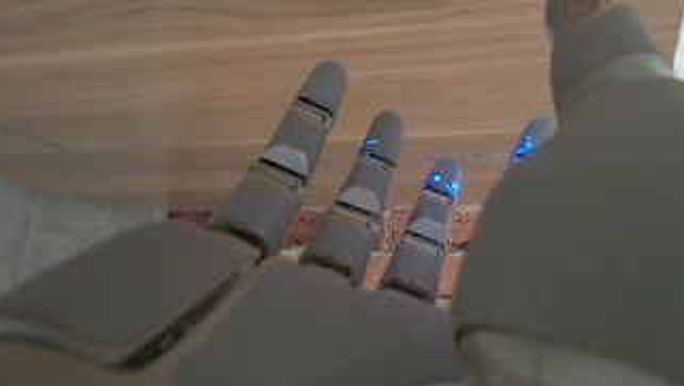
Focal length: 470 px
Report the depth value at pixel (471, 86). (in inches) 12.8 inches
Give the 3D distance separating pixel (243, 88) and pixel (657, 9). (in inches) 10.9 inches
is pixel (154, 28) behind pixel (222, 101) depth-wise No
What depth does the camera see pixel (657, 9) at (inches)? 8.5 inches
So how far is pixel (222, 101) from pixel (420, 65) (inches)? 6.6 inches
